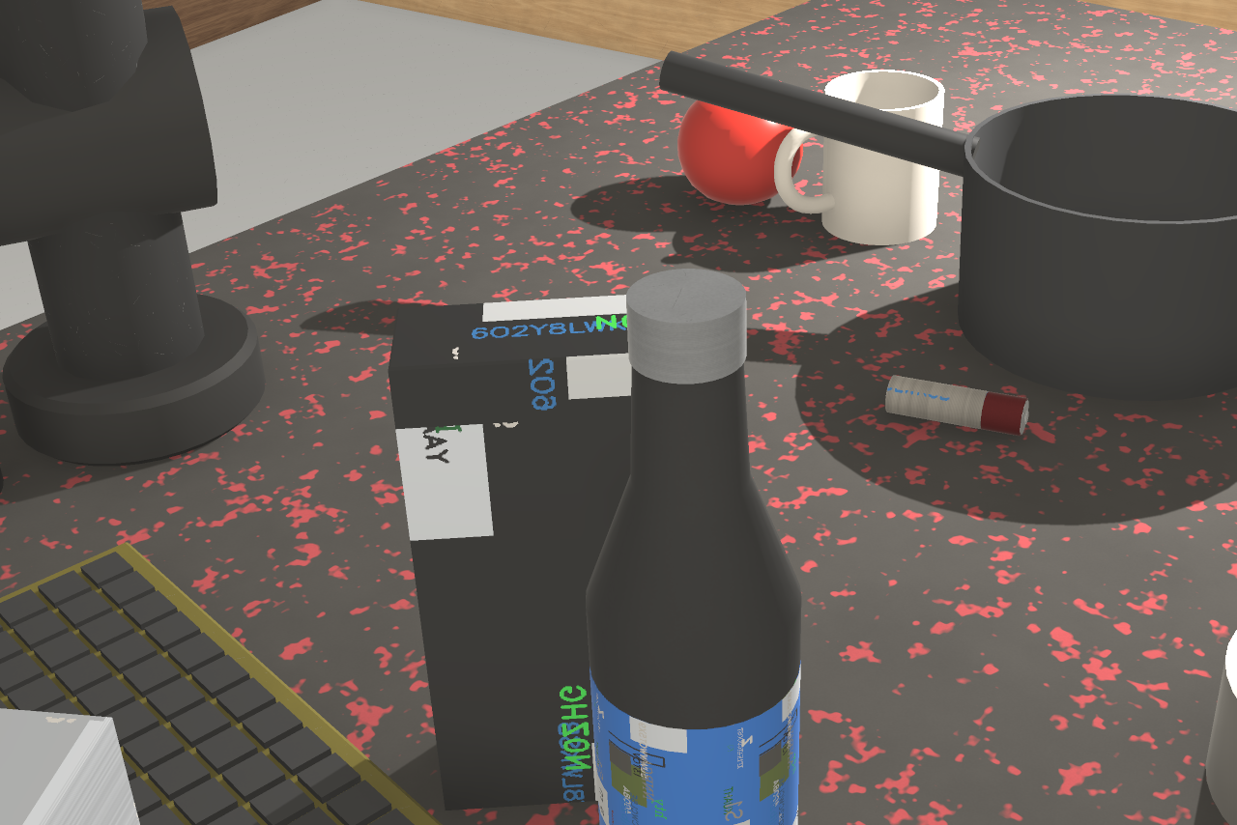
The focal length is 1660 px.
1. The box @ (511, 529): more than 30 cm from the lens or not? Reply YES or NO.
YES
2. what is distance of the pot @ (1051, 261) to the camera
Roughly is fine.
Close to 79 cm.
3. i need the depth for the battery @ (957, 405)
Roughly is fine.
78 cm from the camera.
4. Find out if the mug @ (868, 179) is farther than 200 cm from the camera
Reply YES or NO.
NO
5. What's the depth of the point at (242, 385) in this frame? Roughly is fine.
Its depth is about 81 cm.
